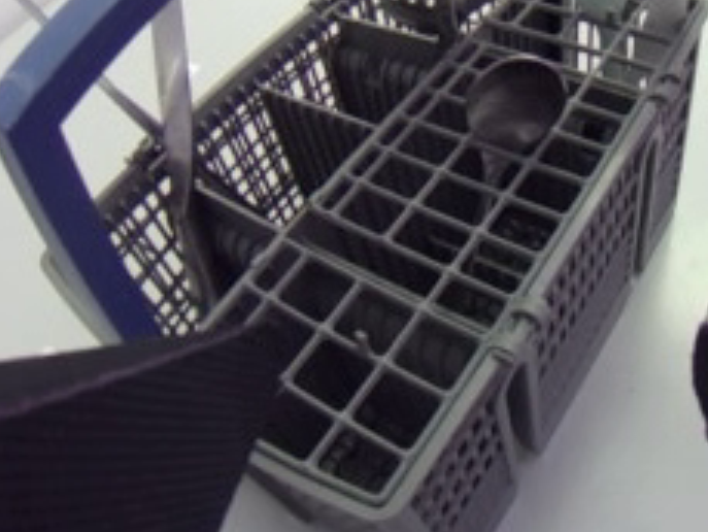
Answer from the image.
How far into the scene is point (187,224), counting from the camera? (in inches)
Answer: 9.3 in.
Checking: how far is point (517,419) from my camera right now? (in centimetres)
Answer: 21.9 cm.
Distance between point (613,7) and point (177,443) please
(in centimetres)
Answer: 21.1 cm.
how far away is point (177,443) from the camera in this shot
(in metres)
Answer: 0.081 m.
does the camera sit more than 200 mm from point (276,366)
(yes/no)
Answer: No.
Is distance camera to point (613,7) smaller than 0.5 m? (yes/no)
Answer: Yes.
